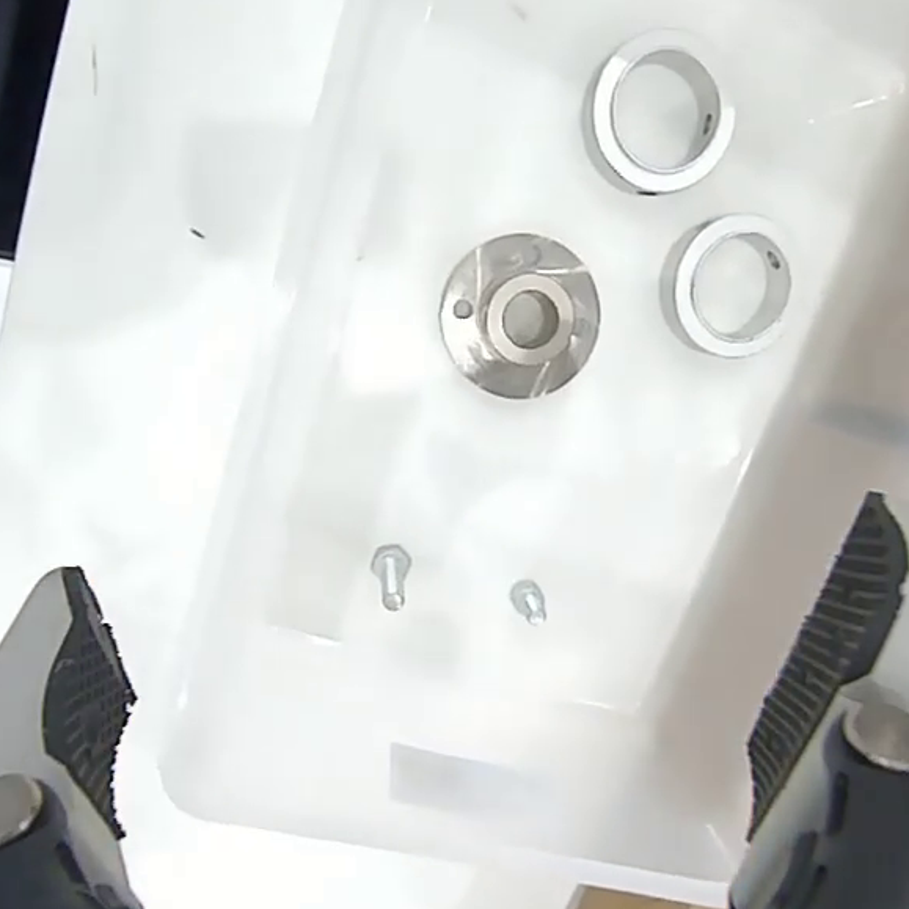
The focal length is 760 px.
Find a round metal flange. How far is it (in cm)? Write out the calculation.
Location: (520, 306)
Edges: (518, 233), (518, 397)
Apparent size = 397 - 233 = 164 px
Real size ≈ 5.6 cm
Distance from the camera = focal length * real size / apparent size = 760 * 5.6 / 164 = 26.0 cm
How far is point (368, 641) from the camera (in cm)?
30.2
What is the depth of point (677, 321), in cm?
27.1
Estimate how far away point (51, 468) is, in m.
0.268
